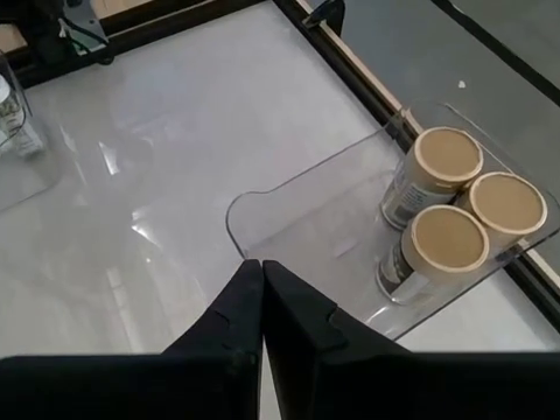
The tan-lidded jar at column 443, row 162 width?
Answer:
Around 2.2 in.
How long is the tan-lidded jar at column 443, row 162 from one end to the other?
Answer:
Around 4.7 in.
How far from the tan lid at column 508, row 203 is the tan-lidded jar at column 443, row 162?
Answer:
Around 2.3 in.
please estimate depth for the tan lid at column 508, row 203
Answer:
Around 12.2 in.
